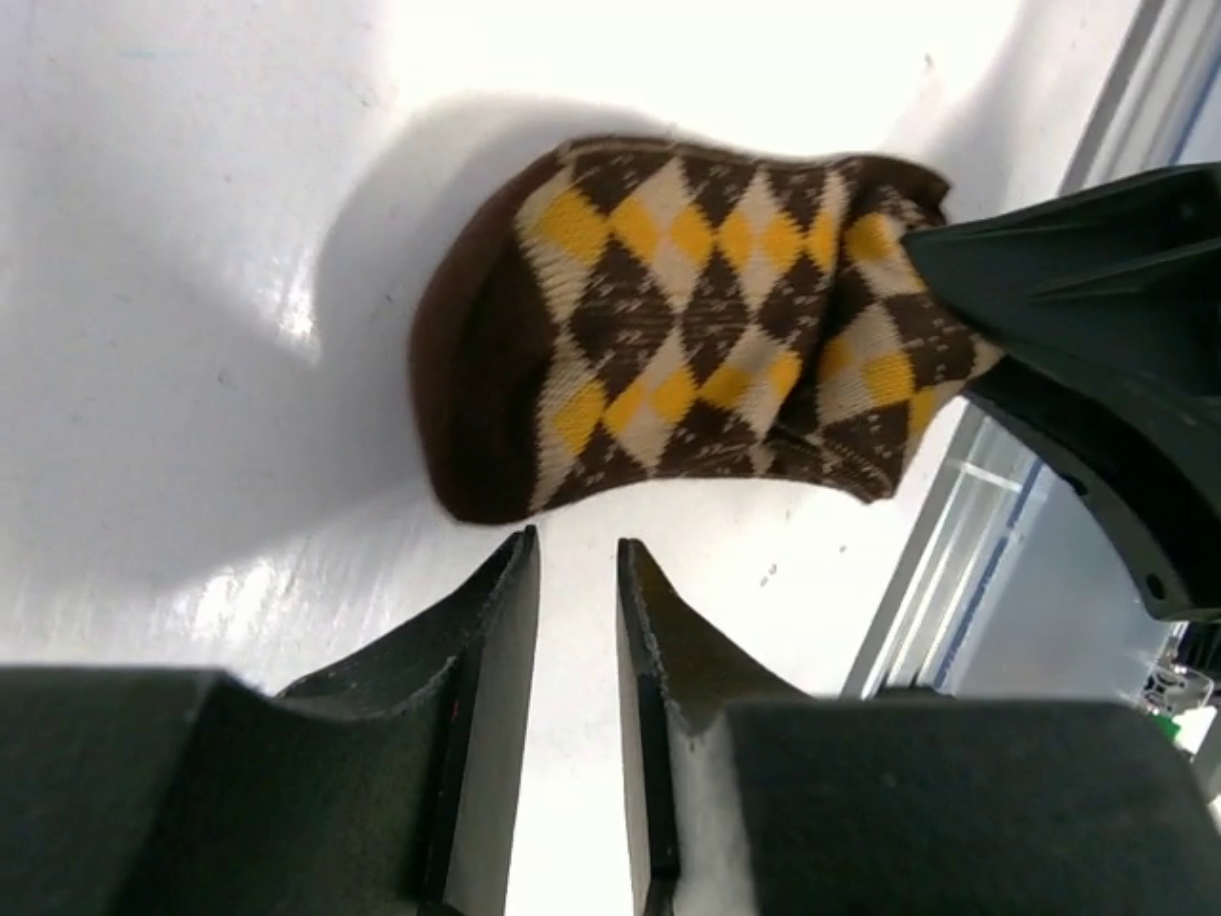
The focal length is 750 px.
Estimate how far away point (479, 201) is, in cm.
14.9
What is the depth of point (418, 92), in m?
0.135
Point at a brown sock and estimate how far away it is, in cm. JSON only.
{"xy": [655, 310], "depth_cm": 16.3}
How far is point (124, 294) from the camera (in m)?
0.118
